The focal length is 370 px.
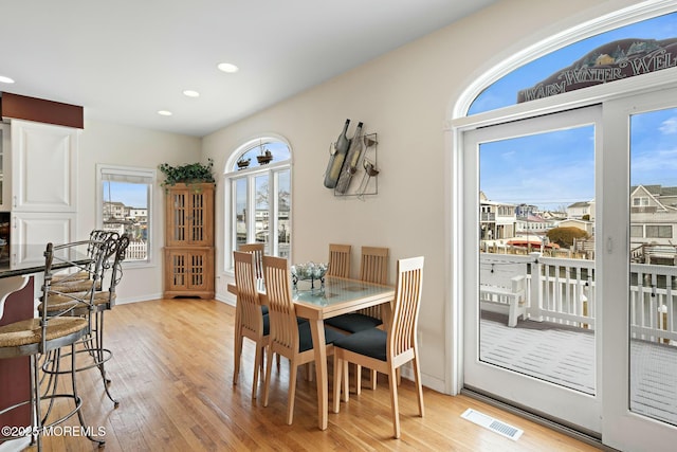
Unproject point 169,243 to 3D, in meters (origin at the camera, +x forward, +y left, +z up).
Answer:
(6.12, 2.82, -0.30)

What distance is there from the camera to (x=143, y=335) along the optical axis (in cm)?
418

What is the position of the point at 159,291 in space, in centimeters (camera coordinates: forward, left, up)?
(614, 301, -110)

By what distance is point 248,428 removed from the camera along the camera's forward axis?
7.63ft

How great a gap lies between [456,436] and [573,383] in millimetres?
837

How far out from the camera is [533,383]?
248cm

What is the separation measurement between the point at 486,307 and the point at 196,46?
3.21 metres

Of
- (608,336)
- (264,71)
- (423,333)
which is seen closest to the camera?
(608,336)

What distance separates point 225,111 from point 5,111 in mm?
2538

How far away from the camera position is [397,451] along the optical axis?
82.9 inches

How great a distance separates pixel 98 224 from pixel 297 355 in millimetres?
4646

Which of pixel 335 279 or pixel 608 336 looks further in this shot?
pixel 335 279

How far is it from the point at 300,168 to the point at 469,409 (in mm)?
2939

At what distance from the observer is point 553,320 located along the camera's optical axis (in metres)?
2.49

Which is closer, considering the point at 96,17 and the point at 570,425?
the point at 570,425

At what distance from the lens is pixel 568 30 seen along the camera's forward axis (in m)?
2.23

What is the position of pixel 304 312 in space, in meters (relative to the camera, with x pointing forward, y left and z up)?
(2.40, 0.23, -0.57)

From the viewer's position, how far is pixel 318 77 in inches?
150

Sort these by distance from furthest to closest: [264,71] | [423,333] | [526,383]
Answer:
1. [264,71]
2. [423,333]
3. [526,383]

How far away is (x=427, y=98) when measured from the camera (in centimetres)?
296

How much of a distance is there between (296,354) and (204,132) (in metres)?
4.97

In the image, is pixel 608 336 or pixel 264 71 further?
pixel 264 71

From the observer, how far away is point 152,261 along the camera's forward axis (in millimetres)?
6098
